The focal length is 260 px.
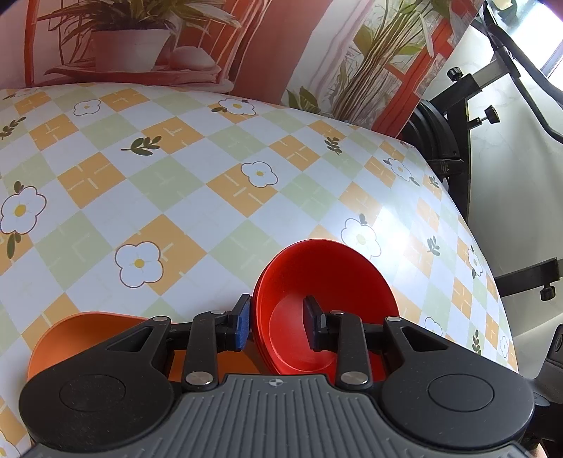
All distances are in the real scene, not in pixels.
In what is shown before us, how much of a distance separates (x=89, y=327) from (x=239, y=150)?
250 millimetres

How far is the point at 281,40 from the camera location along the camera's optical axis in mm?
401

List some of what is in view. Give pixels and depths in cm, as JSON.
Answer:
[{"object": "printed backdrop", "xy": [246, 46], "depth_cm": 39.8}, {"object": "orange plate", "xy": [88, 338], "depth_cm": 12.4}, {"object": "checked floral tablecloth", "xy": [218, 190], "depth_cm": 25.8}]

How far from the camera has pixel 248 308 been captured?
0.138 metres

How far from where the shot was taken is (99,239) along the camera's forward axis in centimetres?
18.4

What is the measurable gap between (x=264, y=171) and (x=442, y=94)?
72.7 cm

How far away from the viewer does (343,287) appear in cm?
20.8

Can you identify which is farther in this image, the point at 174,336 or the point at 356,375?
the point at 174,336

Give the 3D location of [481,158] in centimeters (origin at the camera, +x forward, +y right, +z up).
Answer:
(75.8, 80.3, 30.8)

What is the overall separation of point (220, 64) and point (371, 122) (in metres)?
0.433

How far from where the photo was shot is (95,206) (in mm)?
196

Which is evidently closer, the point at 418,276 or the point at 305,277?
the point at 305,277

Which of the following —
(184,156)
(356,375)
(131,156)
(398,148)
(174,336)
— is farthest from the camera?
(398,148)

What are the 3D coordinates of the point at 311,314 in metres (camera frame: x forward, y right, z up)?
(0.126, 0.018, -0.038)

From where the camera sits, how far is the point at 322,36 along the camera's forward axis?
1.332ft

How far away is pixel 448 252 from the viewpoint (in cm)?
37.0

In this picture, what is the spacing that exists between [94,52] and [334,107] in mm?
549

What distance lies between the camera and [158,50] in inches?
13.40
